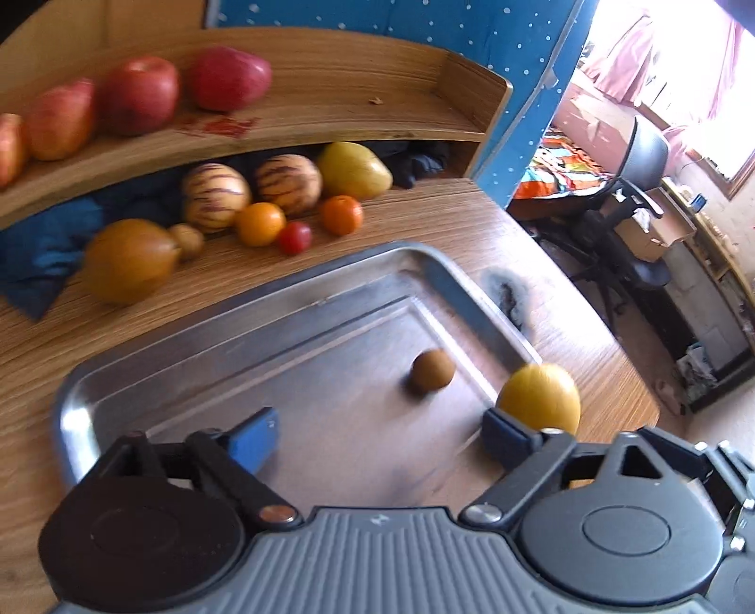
- farther from lens, the small brown round fruit near (432, 370) or the wooden shelf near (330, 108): The wooden shelf.
- the small brown round fruit near (432, 370) width, estimated: 2.9 cm.
- distance between the steel tray near (245, 326) and the small red tomato near (295, 238): 7.9 cm.
- more remote of the blurred yellow round fruit near (540, 399) and the small red tomato: The small red tomato.
- camera-nearest of the yellow mango and the brownish-orange fruit near (127, 260): The brownish-orange fruit.
